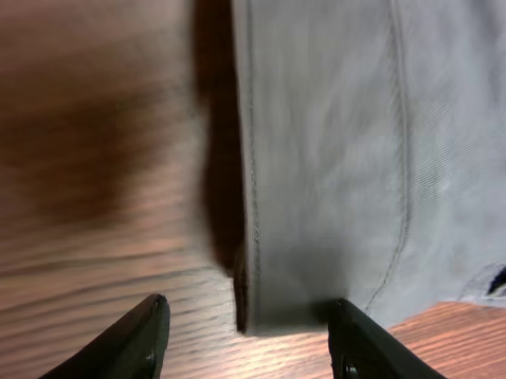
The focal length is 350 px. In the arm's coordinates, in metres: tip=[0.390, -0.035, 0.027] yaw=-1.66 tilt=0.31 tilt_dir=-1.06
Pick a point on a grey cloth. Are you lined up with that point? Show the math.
Grey cloth: pixel (414, 98)
Where the gripper would land: (224, 254)
Error right in the picture: about 0.065 m
Error up in the picture: about 0.058 m
Picture right, in the arm's axes = (cos(yaw), sin(yaw)) = (cos(-1.66), sin(-1.66)) = (-0.089, -0.996)
Picture up, in the arm's axes = (-sin(yaw), cos(yaw)) = (0.996, -0.089)
Move = error right * picture right + error up * picture up = 0.065 * (-0.089, -0.996) + 0.058 * (0.996, -0.089) = (0.052, -0.070) m
Goal = tip + move = (0.390, -0.035) + (0.052, -0.070) = (0.442, -0.105) m
Distance to move = sqrt(0.052^2 + (-0.070)^2) = 0.087 m
Lined up (within 0.02 m)? 0.087 >= 0.02, so no
